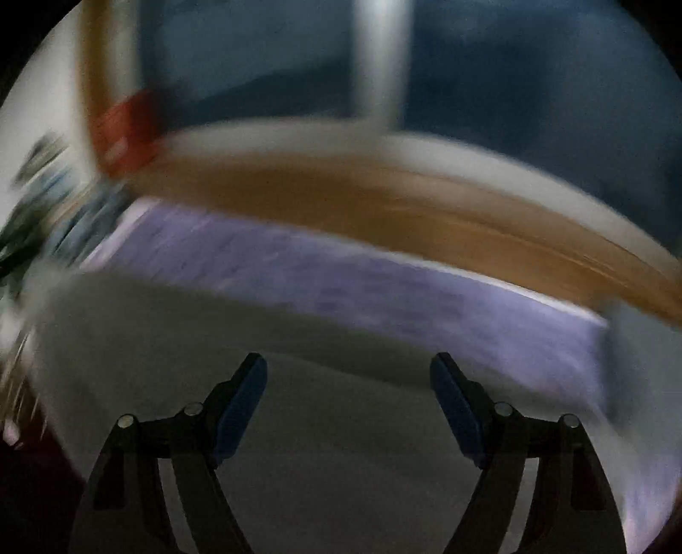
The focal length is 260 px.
**between the lilac cloth seen at (x=341, y=281) and the spot at (x=311, y=444) which is further from camera**
lilac cloth seen at (x=341, y=281)

**Tell me the distance from the camera to the spot at (x=136, y=212). Give it in cm.**
38.5

**Range to the spot at (x=494, y=385)? Give it in cm.**
19.5

**Camera distance of the spot at (x=402, y=473)? Give it in cm.**
15.0

**Distance from camera to the spot at (x=192, y=139) minus distance to the spot at (x=285, y=296): what is it? Give it in cm.**
18.1

**How far is the spot at (x=284, y=93) from me, looking through this camera? Give it in cm.**
32.3

